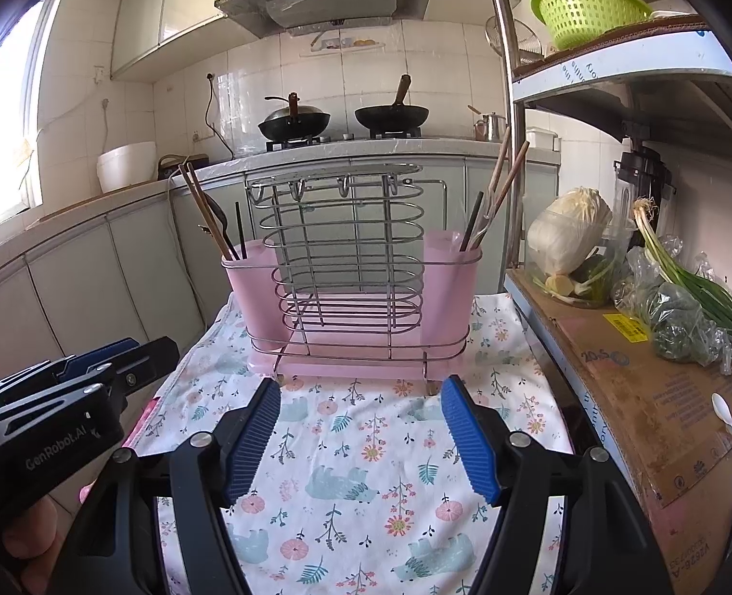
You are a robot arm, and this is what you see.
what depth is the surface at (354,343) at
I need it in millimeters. 353
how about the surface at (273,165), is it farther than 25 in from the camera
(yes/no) Yes.
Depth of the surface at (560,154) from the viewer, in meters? 0.848
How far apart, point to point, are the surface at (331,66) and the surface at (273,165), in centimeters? 81.6
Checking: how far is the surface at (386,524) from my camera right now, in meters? 0.192
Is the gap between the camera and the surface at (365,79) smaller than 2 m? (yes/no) Yes.
